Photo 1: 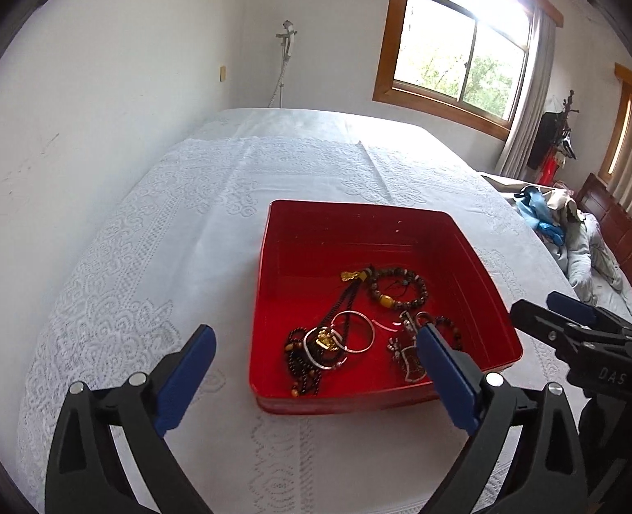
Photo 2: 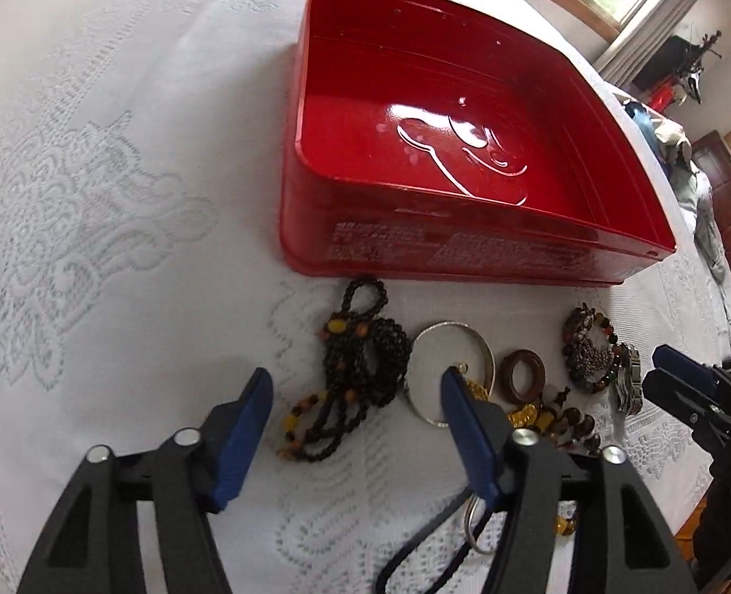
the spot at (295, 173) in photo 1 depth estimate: 0.505 m
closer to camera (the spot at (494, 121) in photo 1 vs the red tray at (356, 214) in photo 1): the red tray at (356, 214) in photo 1
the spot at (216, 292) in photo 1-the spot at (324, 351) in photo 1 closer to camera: the spot at (324, 351) in photo 1
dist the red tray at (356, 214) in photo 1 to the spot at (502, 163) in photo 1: 2.474 m
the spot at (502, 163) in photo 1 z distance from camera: 1.831 m
